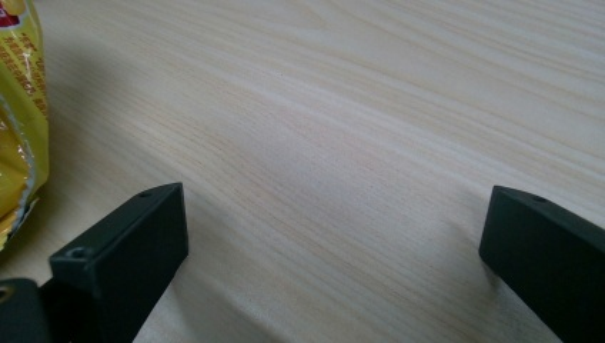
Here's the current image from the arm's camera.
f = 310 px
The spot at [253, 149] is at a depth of 0.12 metres.
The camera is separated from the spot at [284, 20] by 0.15 metres.
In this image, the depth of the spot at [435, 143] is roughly 0.12 metres.
